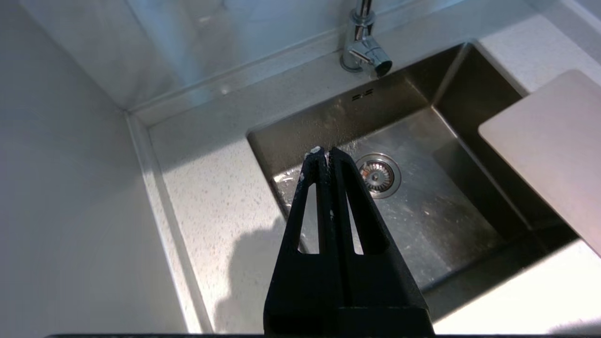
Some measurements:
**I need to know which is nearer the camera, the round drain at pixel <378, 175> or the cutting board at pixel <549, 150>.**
cutting board

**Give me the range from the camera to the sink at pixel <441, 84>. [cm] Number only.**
74.2

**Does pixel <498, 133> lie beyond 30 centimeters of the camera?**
Yes

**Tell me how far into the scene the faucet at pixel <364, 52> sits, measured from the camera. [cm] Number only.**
55.5

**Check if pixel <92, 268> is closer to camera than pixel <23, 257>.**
No

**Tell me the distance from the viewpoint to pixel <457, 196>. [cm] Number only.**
72.7

